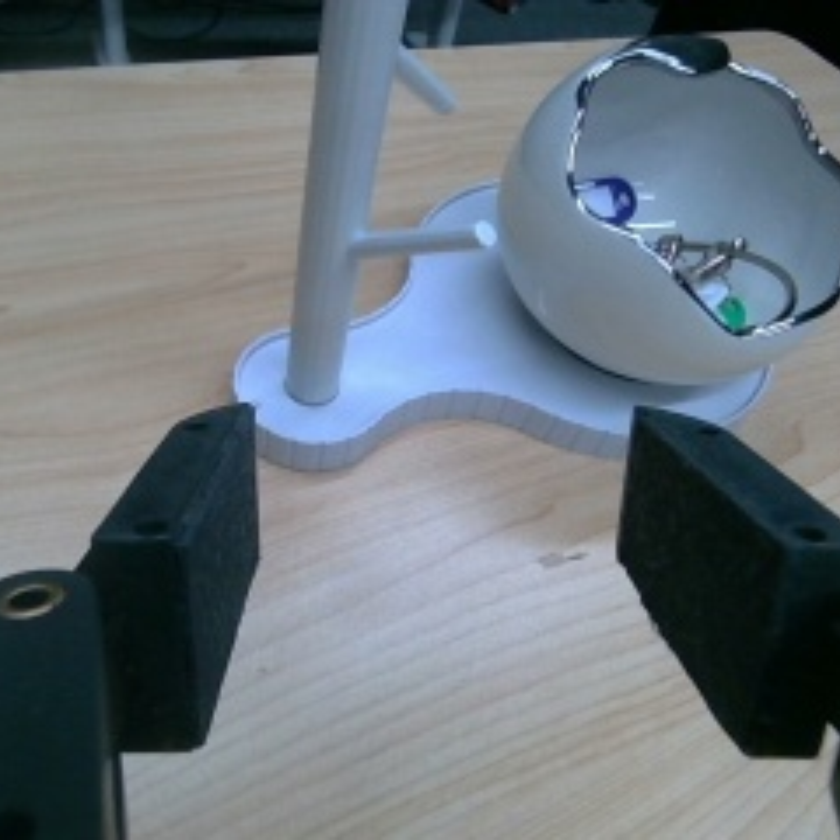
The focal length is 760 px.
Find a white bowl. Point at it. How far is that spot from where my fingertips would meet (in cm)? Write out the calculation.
Where the fingertips would meet: at (432, 471), depth ~ 11.4 cm
White bowl: at (680, 204), depth ~ 34.0 cm
Forward = object depth - fingertip depth = 34.0 - 11.4 = 22.6 cm
Right of the fingertips ~ 13.1 cm
Down from the fingertips ~ -10.5 cm
Total distance = sqrt(forward**2 + right**2 + down**2) = sqrt(22.6**2 + 13.1**2 + (-10.5)**2) = 28.2 cm
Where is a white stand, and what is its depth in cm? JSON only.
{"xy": [446, 358], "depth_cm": 30.3}
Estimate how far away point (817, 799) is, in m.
0.232
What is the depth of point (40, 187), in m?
0.348
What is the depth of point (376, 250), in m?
0.219
